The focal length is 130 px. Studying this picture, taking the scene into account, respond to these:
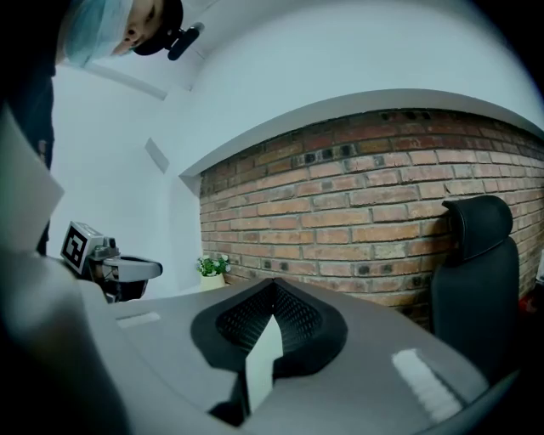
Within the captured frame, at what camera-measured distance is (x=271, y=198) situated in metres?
0.527

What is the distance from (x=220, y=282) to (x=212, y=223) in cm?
33.6

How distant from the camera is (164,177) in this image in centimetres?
64.0

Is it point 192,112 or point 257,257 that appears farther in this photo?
point 192,112

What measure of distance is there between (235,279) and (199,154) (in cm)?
66.5

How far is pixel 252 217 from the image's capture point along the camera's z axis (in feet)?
1.878

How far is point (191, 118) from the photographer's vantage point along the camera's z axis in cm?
63.3

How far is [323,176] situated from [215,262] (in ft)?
2.146

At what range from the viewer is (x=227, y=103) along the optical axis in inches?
18.65

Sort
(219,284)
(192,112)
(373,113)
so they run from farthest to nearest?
(192,112), (219,284), (373,113)

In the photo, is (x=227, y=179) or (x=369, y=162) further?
(x=227, y=179)

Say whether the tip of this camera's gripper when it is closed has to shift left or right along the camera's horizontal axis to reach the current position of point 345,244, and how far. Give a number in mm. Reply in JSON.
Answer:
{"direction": "right", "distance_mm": 243}

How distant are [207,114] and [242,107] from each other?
0.951ft

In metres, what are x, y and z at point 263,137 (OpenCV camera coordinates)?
(-0.041, -0.312, 0.464)

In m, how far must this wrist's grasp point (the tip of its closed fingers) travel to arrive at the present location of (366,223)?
0.392

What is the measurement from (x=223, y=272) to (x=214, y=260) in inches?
4.44

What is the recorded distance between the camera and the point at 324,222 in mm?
424

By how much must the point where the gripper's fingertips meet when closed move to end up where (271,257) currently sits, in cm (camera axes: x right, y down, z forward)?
(-0.4, 11.9, 41.1)

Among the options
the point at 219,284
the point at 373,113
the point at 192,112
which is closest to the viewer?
the point at 373,113

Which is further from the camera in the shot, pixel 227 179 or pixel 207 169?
pixel 207 169

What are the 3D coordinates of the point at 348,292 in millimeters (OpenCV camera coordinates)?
(257, 266, 366)

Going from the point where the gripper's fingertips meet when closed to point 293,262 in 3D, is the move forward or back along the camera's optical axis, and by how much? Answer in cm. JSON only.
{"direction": "forward", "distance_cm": 36.4}

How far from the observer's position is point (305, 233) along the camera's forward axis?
1.488 ft

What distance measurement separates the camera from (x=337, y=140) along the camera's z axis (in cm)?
40.0

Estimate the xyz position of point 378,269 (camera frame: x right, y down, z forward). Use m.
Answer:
(0.335, 0.174, 0.327)

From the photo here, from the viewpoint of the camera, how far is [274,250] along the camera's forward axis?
514 mm

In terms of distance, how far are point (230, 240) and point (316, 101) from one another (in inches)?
26.50
